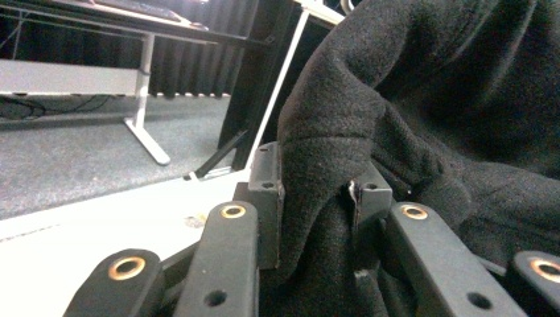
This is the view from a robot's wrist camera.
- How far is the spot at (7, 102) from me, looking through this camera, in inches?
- Somewhere near 62.7 inches.
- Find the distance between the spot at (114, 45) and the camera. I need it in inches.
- Its depth is about 69.2 inches.
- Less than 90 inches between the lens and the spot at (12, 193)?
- yes
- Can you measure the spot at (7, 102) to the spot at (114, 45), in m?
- Roughly 0.652 meters in a straight line.
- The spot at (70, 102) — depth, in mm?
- About 1805 millimeters from the camera.
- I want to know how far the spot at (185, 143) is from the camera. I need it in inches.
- Its depth is about 73.7 inches.
